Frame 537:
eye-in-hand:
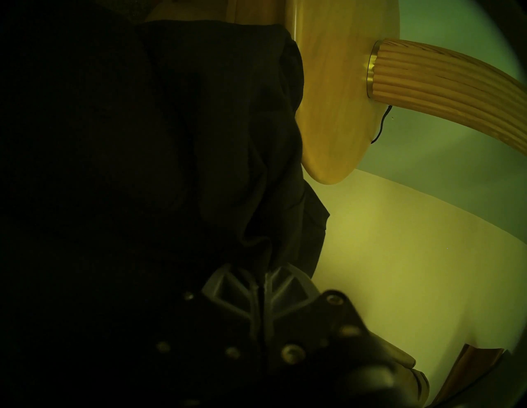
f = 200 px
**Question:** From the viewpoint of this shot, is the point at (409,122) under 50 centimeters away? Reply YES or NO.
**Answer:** NO

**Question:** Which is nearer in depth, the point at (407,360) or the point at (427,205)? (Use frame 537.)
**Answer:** the point at (407,360)

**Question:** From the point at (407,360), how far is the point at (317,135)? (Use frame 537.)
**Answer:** 59.8 centimeters

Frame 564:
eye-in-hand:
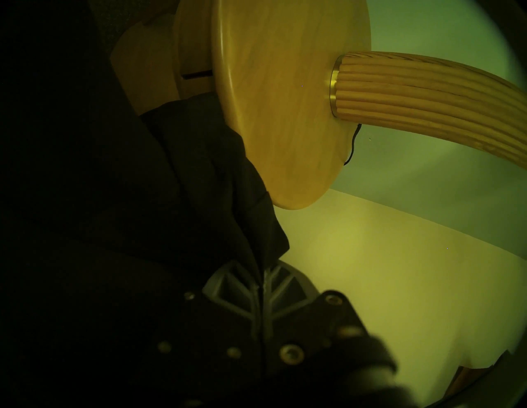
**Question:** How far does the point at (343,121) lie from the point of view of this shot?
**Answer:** 39.0 centimeters

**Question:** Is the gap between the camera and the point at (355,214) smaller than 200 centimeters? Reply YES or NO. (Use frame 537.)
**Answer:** YES

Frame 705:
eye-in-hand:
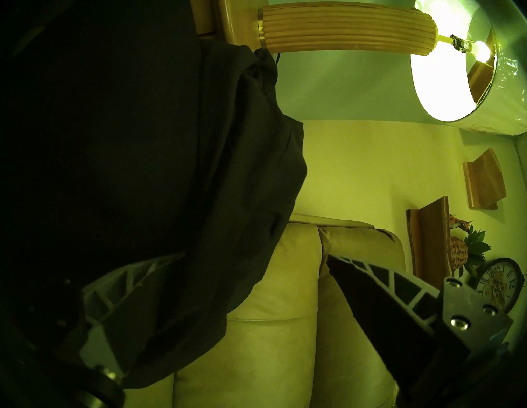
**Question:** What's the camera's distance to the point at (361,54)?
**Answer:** 80.4 centimeters

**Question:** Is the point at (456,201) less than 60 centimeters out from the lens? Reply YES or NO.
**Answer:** NO

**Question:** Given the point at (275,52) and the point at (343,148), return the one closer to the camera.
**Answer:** the point at (275,52)

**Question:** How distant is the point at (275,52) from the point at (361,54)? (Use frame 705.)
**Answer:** 61.4 centimeters

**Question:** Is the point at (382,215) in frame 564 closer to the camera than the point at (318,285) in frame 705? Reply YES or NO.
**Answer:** NO

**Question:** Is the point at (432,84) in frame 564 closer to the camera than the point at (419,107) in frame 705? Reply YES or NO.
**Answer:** YES

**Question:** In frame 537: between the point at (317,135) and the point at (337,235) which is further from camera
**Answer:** the point at (337,235)

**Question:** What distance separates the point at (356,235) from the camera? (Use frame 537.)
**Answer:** 99.7 centimeters

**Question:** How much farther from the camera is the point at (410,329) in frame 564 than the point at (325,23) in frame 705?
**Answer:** 32.0 centimeters

